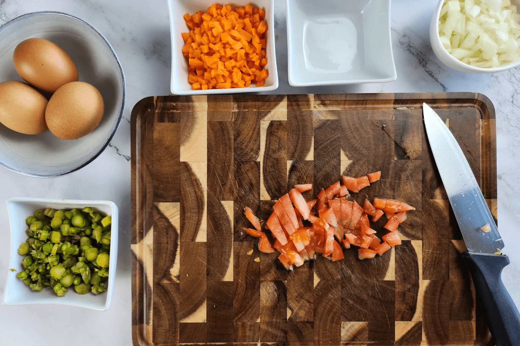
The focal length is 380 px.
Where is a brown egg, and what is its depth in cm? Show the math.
Pixel: (43, 64)
Opposite edges: (14, 49), (77, 81)
Apparent size = sqrt((77 - 14)**2 + (81 - 49)**2) = 71 px
Physical size ~ 5.9 cm
Distance = focal length * physical size / apparent size = 380 * 5.9 / 71 = 31.6 cm
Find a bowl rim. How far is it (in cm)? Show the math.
Pixel: (111, 250)
Opposite edges: (5, 203), (115, 283)
Apparent size = sqrt((115 - 5)**2 + (283 - 203)**2) = 136 px
Physical size ~ 12.2 cm
Distance = focal length * physical size / apparent size = 380 * 12.2 / 136 = 34.1 cm
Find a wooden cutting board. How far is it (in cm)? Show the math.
Pixel: (264, 168)
Opposite edges: (134, 220), (495, 215)
Apparent size = sqrt((495 - 134)**2 + (220 - 215)**2) = 361 px
Physical size ~ 34.7 cm
Distance = focal length * physical size / apparent size = 380 * 34.7 / 361 = 36.5 cm
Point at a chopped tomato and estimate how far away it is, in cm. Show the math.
Pixel: (391, 205)
Opposite edges: (373, 202), (415, 209)
Apparent size = sqrt((415 - 373)**2 + (209 - 202)**2) = 43 px
Physical size ~ 4.0 cm
Distance = focal length * physical size / apparent size = 380 * 4.0 / 43 = 35.3 cm
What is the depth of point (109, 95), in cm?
35.7
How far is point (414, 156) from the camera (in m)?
0.370
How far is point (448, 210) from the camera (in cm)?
37.0
